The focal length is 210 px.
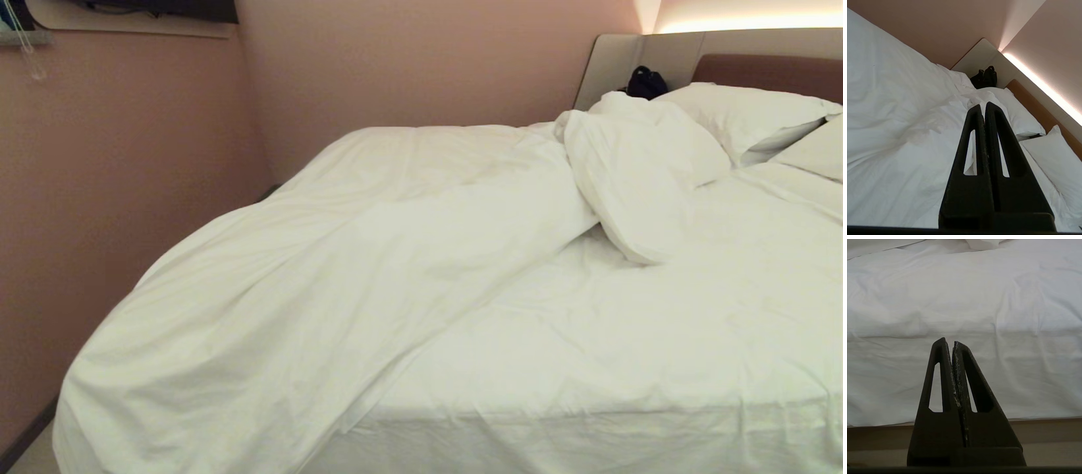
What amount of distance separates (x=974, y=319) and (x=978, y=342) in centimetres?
3.8

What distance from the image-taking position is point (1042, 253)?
525mm

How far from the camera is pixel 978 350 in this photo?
36.1 centimetres

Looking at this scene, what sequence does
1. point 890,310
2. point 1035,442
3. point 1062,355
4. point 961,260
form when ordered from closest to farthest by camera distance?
point 890,310 → point 1062,355 → point 961,260 → point 1035,442

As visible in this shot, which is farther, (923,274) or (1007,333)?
(923,274)

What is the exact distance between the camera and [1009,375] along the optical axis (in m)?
0.396

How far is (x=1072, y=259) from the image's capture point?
1.643ft

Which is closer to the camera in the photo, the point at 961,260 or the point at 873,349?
the point at 873,349

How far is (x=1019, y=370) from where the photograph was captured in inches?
15.53

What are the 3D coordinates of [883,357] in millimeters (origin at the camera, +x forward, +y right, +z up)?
(350, -140, -2)

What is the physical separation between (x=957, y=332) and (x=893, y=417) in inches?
9.01

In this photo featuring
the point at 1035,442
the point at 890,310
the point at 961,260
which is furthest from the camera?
the point at 1035,442

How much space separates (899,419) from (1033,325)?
1.030ft

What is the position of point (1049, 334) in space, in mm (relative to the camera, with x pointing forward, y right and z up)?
(369, 138, 36)

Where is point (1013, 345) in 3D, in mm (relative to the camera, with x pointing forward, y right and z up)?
(366, 80, 19)

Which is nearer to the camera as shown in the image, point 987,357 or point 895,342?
point 895,342

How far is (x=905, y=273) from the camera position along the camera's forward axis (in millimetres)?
398

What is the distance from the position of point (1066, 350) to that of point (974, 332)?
16.6 centimetres

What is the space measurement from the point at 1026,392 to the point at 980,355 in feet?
0.441

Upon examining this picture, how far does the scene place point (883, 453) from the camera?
0.703 m

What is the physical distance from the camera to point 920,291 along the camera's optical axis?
35.7cm

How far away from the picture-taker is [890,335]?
13.03 inches

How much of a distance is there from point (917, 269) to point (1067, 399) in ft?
1.323
